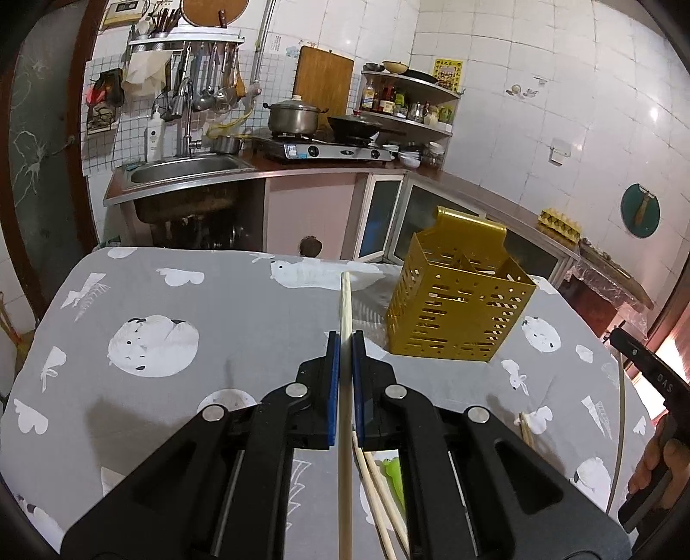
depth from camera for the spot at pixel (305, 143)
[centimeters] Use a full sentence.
The range from the camera to the spot at pixel (305, 143) is 108.3 cm.
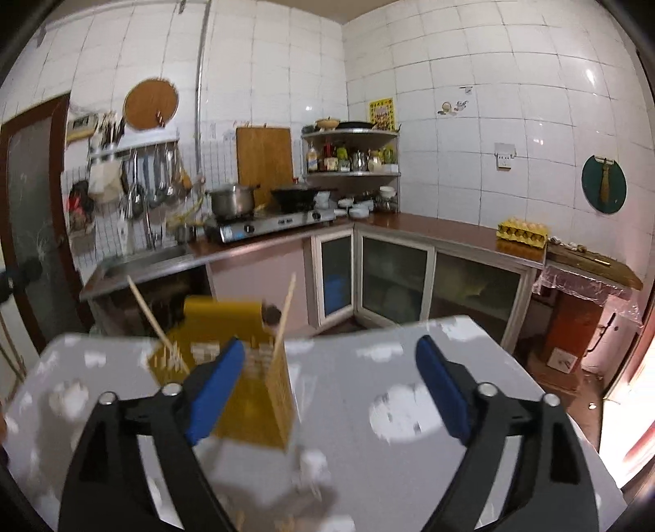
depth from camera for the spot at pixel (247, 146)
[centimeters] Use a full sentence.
The range from the camera to the spot at pixel (247, 146) is 151.2 cm.
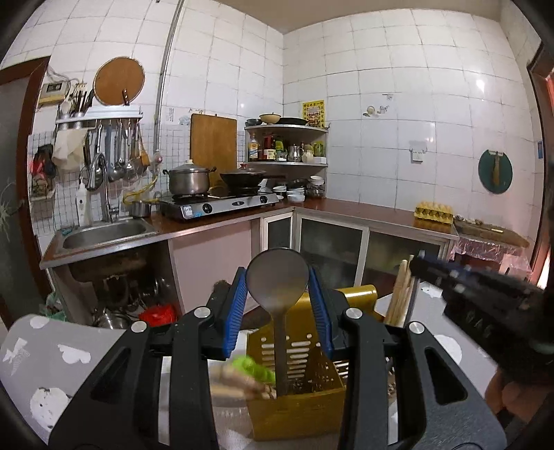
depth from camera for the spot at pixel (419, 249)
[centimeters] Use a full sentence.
The range from the camera to the spot at pixel (419, 249) is 102.2 cm.
